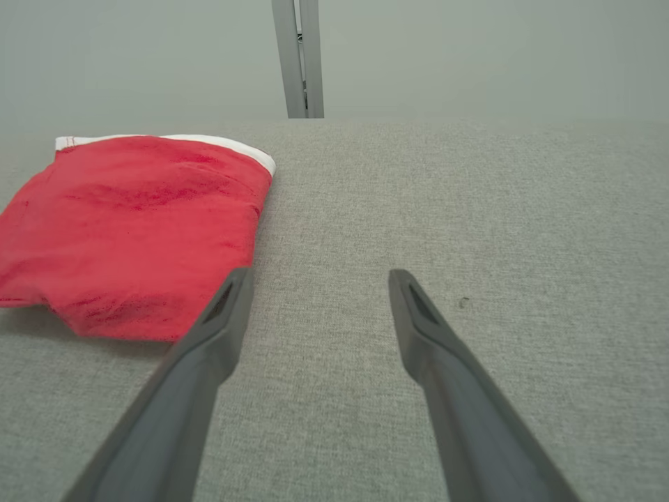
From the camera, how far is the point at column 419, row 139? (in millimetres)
326
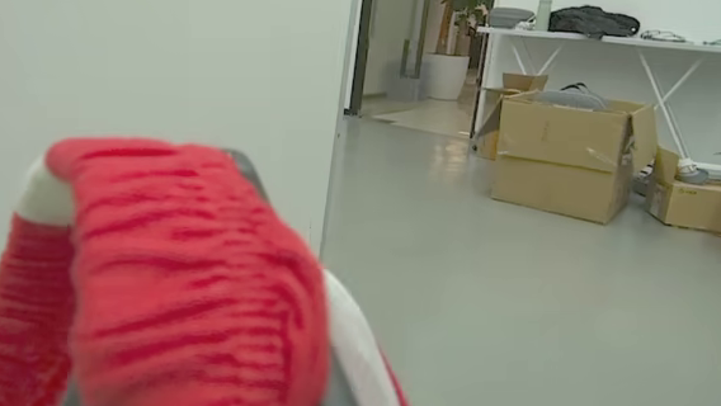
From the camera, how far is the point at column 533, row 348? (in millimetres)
1660
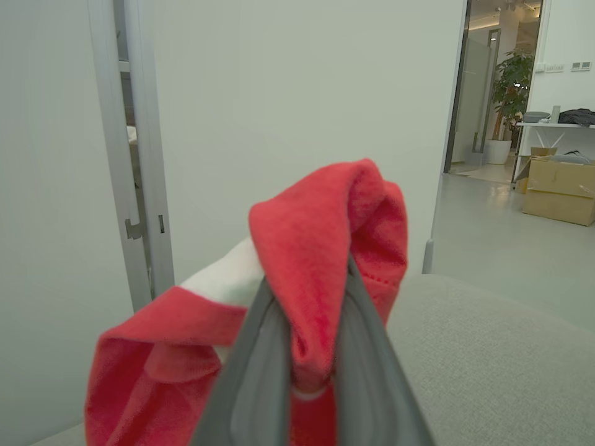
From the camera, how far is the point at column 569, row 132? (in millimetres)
2699
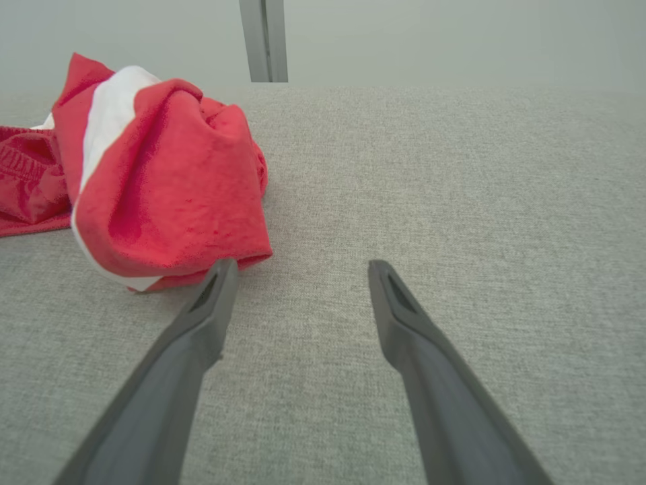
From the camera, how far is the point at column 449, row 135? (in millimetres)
259
